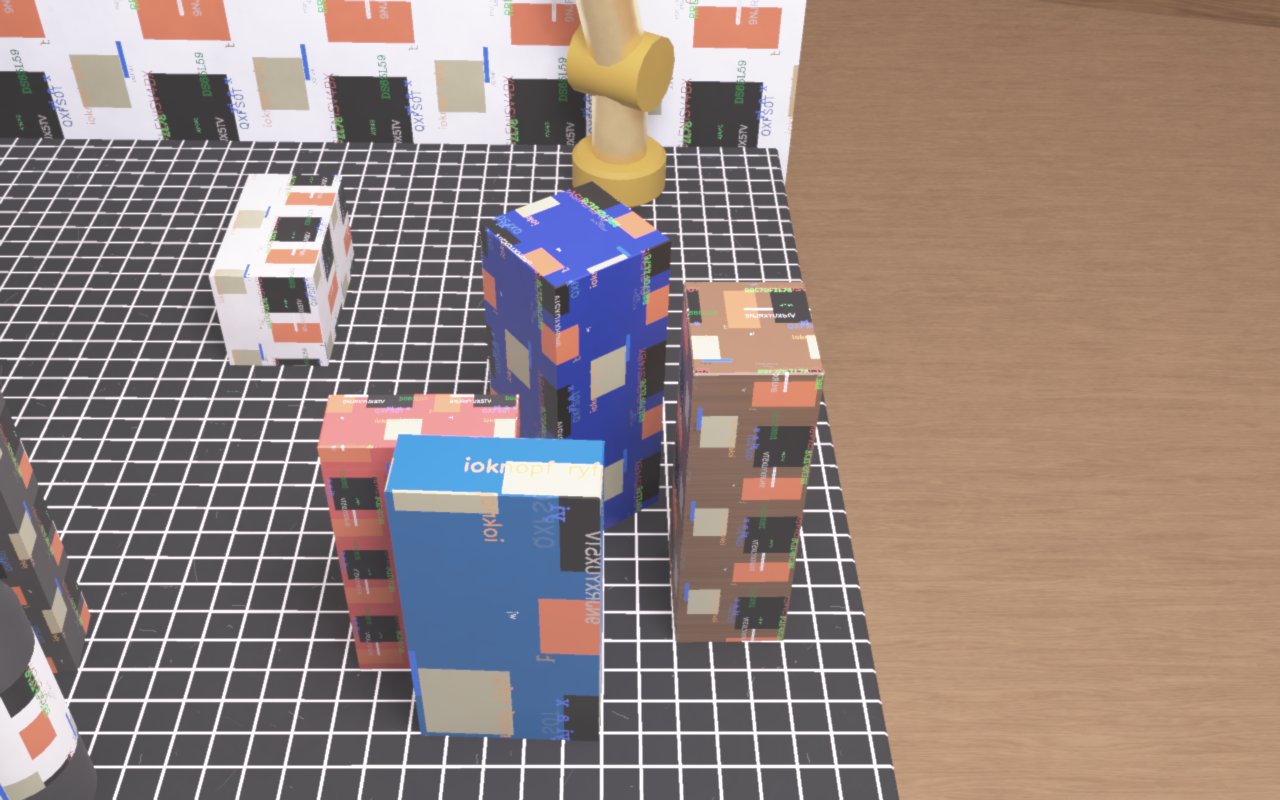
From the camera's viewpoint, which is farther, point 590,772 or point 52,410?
point 52,410

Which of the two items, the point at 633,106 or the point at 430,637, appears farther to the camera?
the point at 633,106

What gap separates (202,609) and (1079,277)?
2223 millimetres

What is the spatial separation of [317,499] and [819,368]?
1.216 feet

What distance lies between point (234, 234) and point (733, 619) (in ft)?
1.48

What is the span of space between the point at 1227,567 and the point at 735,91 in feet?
4.43

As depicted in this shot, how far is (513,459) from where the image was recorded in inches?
23.52

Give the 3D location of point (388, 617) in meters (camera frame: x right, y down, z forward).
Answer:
(-0.137, 0.119, 0.707)

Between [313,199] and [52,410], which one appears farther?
[313,199]

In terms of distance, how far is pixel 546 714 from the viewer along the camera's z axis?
0.69m

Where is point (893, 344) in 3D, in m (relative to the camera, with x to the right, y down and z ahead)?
(0.479, -0.105, 2.455)

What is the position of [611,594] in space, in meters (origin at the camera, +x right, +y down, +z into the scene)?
(-0.017, 0.117, 0.784)

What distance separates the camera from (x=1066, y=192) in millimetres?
2874

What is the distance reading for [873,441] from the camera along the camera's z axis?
7.387ft

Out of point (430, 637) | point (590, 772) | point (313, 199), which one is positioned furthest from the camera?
point (313, 199)

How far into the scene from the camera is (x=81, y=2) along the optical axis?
1.08 meters

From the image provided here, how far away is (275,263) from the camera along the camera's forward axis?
0.89 metres

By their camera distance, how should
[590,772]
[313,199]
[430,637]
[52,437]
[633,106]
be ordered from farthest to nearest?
1. [633,106]
2. [313,199]
3. [52,437]
4. [590,772]
5. [430,637]

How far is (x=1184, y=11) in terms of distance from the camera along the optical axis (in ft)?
11.66

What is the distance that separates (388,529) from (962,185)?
8.005ft

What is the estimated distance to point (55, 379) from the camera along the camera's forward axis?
3.013ft

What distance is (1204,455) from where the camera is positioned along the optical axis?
7.368ft

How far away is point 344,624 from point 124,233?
0.47 meters
